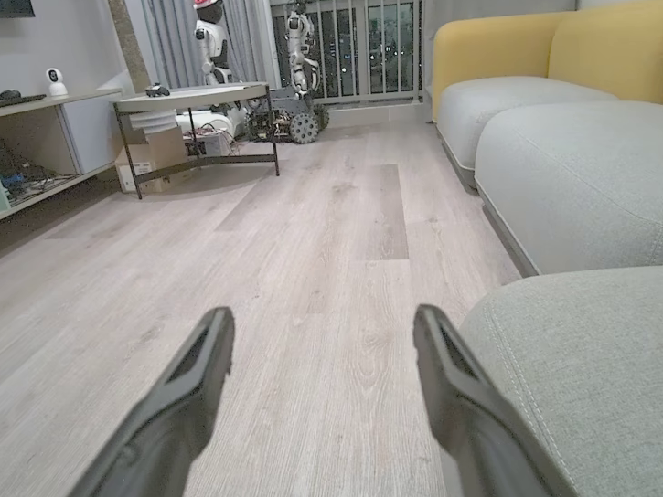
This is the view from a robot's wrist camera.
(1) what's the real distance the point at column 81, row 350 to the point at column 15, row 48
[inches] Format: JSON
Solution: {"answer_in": 71.9}
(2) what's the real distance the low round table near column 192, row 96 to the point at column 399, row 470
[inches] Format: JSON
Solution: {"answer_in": 75.9}
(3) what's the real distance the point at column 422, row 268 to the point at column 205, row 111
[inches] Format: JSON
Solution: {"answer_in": 92.9}
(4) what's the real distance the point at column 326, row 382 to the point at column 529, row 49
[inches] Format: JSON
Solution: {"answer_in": 94.6}
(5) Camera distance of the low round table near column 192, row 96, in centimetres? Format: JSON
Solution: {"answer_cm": 212.5}
